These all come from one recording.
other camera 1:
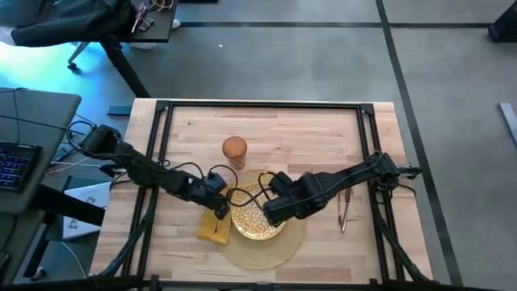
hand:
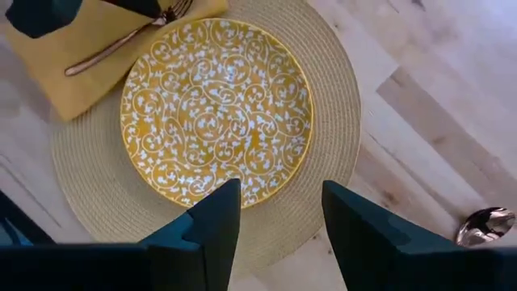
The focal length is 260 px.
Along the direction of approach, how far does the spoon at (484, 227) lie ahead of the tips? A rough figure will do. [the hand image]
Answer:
about 17 centimeters
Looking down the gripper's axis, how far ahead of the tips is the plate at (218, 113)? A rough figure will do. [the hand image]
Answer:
about 21 centimeters
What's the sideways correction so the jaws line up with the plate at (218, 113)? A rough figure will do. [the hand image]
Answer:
6 centimeters to the left
